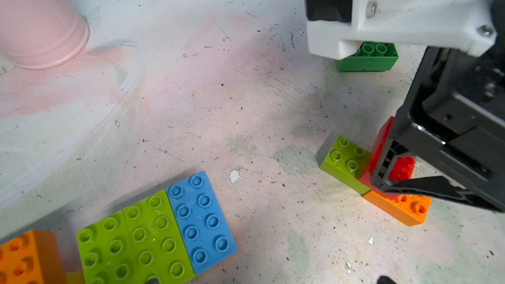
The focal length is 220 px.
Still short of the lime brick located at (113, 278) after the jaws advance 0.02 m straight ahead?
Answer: Yes.
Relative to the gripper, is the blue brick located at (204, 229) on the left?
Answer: Yes.
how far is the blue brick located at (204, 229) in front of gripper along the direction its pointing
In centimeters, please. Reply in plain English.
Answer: The gripper's remaining advance to be level with the blue brick located at (204, 229) is 5.5 cm.
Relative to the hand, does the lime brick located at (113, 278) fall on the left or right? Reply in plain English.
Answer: With respect to the fingers, the lime brick located at (113, 278) is located on the left.
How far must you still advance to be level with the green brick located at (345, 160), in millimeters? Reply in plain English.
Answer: Along where the gripper points, the separation between its tips and the green brick located at (345, 160) is 114 mm.
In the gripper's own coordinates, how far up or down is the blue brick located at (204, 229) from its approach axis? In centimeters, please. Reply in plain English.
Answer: The up/down offset of the blue brick located at (204, 229) from the tool axis, in the tool frame, is 2.7 cm down.
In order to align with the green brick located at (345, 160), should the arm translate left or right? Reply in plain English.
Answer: Measured against the claw, the green brick located at (345, 160) lies right.
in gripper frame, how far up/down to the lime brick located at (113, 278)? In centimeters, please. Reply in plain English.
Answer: The TCP, moving up or down in the tool frame to center on the lime brick located at (113, 278), needs to go 4.3 cm down.
